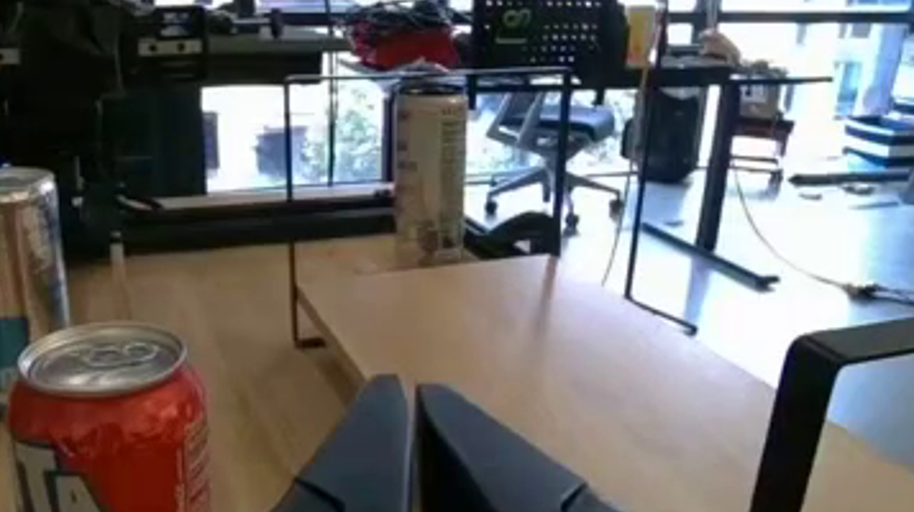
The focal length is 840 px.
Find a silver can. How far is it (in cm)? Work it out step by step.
Position in the image: (426, 172)
Endpoints: (393, 169), (464, 171)
Size in pixels = √((464 - 393)² + (171 - 169)²) = 71 px
Actual size ≈ 5.6 cm
Depth = focal length · actual size / size in pixels = 840 · 5.6 / 71 = 66.3 cm
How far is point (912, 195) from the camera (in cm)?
411.4
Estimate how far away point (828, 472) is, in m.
0.36
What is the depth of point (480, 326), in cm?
50.0
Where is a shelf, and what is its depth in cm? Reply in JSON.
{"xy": [592, 357], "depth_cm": 46.2}
